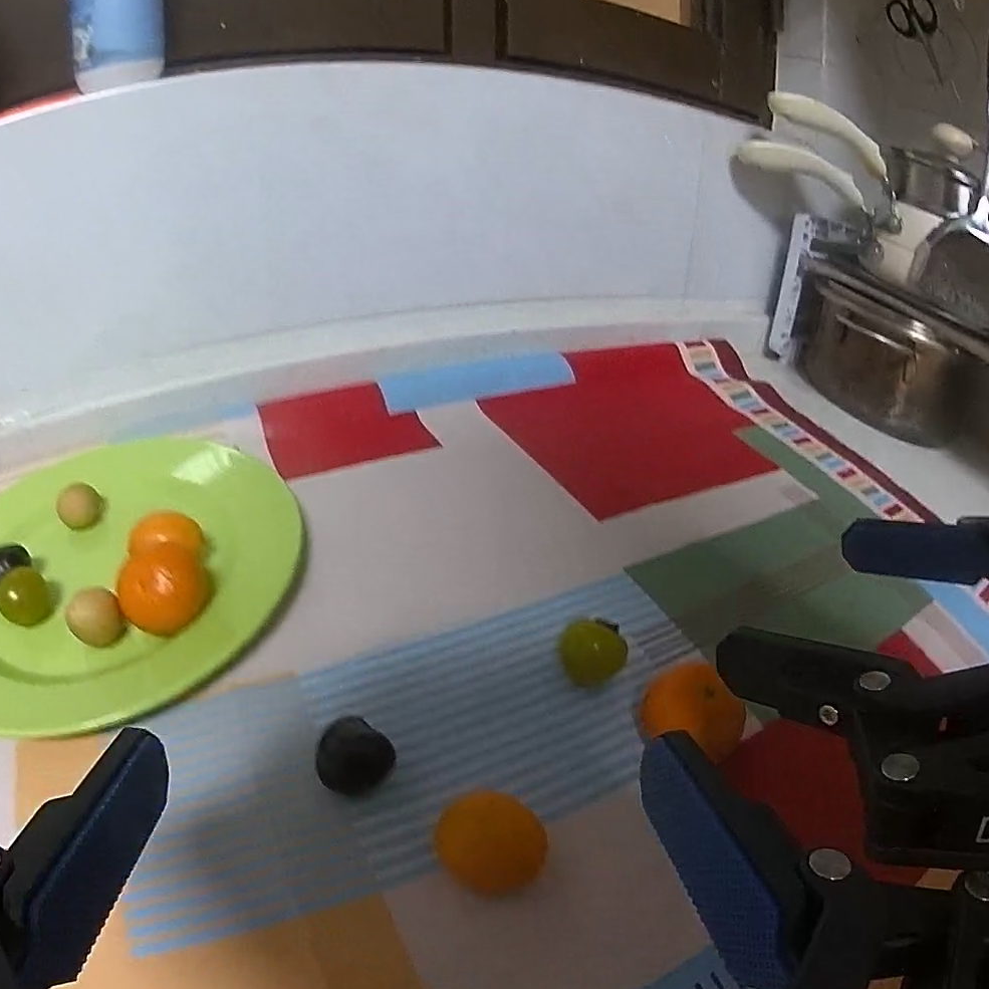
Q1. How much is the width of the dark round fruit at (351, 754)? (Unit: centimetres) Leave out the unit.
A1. 2.6

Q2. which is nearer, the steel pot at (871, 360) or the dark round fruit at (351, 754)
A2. dark round fruit

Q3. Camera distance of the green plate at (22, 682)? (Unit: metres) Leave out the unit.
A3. 0.230

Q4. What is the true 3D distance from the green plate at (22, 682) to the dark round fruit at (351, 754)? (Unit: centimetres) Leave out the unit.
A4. 15.4

